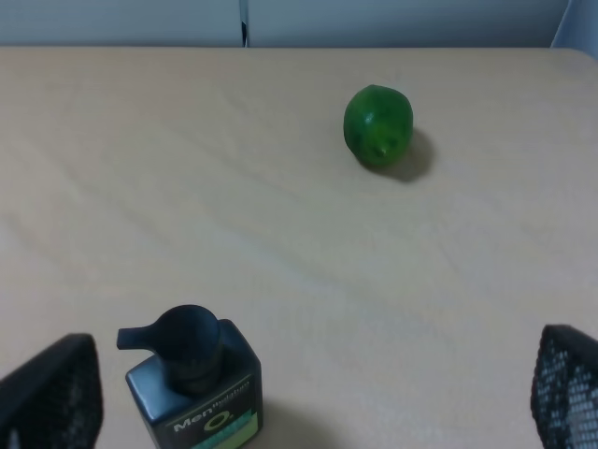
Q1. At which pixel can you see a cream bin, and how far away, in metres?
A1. no cream bin in view

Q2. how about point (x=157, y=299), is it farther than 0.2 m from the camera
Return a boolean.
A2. true

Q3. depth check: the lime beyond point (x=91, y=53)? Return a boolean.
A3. false

